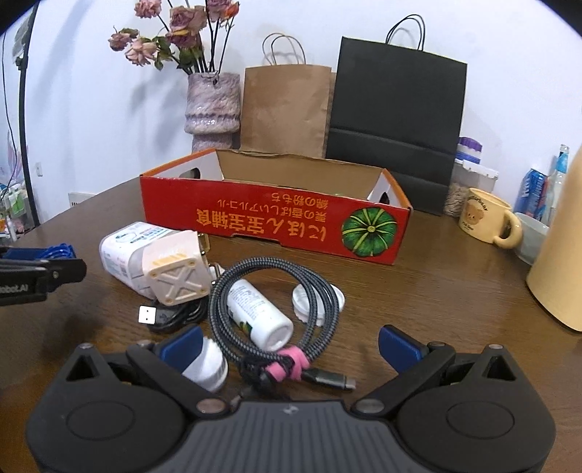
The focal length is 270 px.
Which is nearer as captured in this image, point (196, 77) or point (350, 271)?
point (350, 271)

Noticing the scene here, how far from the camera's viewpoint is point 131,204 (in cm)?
40.4

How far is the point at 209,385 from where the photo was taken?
0.468 feet

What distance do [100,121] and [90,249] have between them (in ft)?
2.709

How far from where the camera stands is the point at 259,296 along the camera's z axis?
19.0cm

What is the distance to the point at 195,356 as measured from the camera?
11.8cm

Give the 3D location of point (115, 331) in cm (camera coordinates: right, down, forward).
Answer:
(-14.0, 5.4, 17.6)

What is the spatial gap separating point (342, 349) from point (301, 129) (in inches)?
19.07

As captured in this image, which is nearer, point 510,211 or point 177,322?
point 177,322

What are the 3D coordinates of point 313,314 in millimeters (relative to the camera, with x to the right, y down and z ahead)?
(14, 34, 178)

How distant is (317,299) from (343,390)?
2.73 inches

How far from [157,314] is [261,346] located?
3.27 inches

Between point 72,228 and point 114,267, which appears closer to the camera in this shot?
point 114,267

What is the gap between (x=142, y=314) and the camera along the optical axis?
0.177 m

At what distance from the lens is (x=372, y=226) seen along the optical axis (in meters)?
0.275

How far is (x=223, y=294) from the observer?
7.21 inches

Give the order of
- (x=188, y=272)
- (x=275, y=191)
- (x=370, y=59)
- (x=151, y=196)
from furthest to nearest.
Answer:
1. (x=370, y=59)
2. (x=151, y=196)
3. (x=275, y=191)
4. (x=188, y=272)

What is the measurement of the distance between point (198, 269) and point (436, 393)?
6.25 inches

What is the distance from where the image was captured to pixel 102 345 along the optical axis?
6.38 inches

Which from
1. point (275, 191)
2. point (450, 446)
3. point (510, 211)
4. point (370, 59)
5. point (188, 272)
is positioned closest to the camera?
point (450, 446)

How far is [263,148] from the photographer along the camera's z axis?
0.576 meters

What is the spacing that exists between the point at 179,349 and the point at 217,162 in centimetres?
46.5

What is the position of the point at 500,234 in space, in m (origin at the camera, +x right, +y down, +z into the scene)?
(0.384, -0.053, 0.389)
